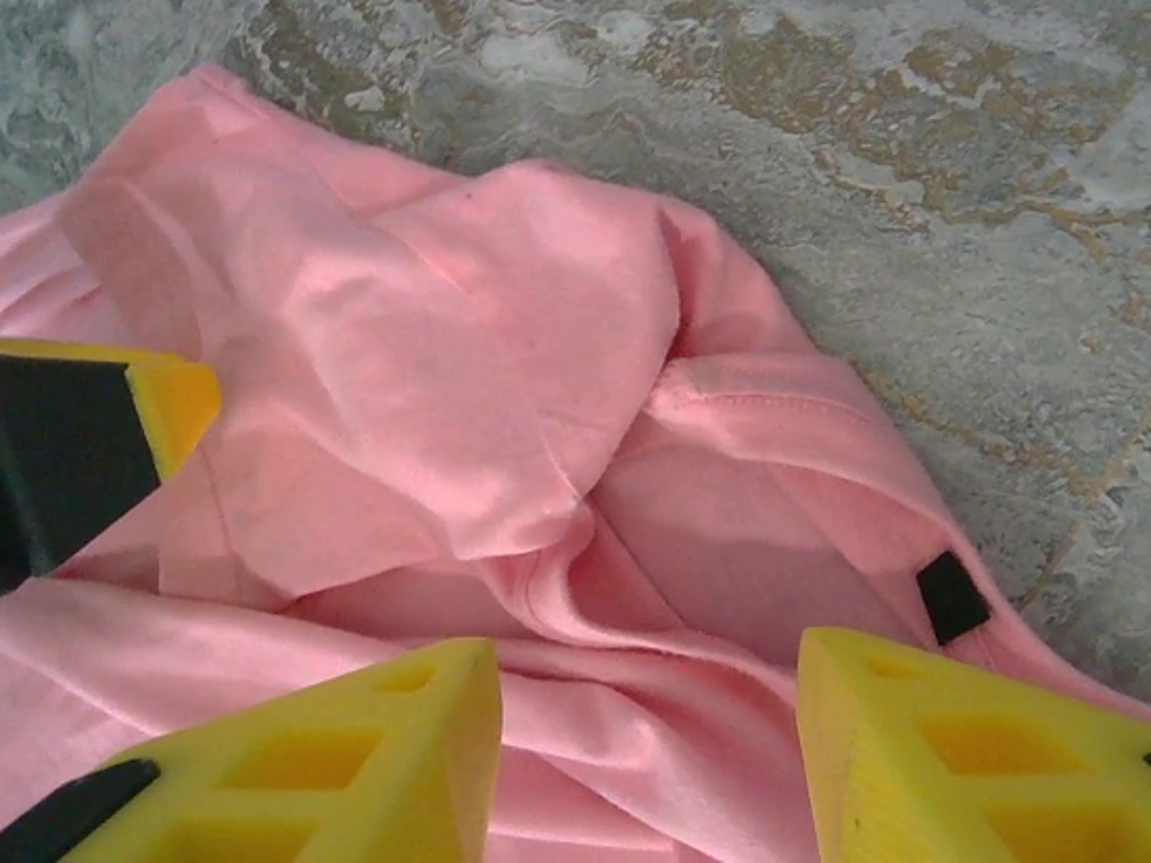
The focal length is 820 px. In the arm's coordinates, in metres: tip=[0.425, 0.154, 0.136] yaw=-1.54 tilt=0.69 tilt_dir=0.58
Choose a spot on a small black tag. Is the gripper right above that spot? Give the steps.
Small black tag: at (951, 596)
Where the gripper would land: (832, 562)
Error right in the picture ≈ 0.027 m
Error up in the picture ≈ -0.006 m
Picture right, in the arm's axes = (cos(yaw), sin(yaw)) = (cos(-1.54), sin(-1.54)) = (0.031, -1.000)
Picture up, in the arm's axes = (-sin(yaw), cos(yaw)) = (1.000, 0.031)
Move = error right · picture right + error up · picture up = 0.027 · (0.031, -1.000) + (-0.006) · (1.000, 0.031) = (-0.005, -0.027) m
New position = tip + move = (0.425, 0.154) + (-0.005, -0.027) = (0.420, 0.127) m
Distance to move = √((-0.005)² + (-0.027)²) = 0.027 m
Lined up (within 0.02 m)? 0.027 ≥ 0.02, so no
